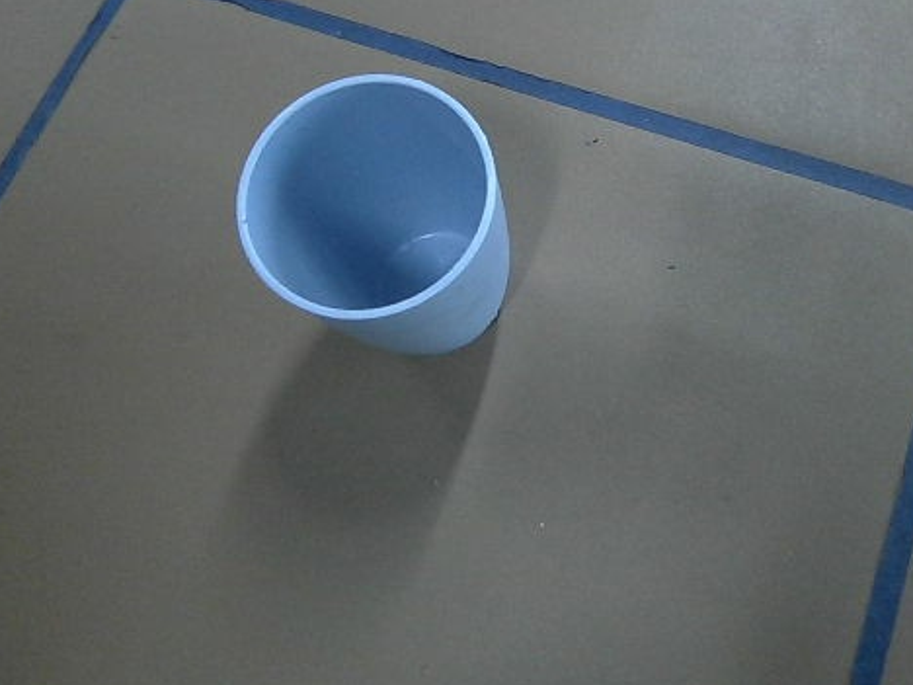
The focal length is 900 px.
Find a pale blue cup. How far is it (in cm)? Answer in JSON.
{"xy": [369, 194], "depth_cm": 33.7}
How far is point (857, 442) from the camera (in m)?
0.335
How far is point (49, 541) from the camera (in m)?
0.344
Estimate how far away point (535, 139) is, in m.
0.387
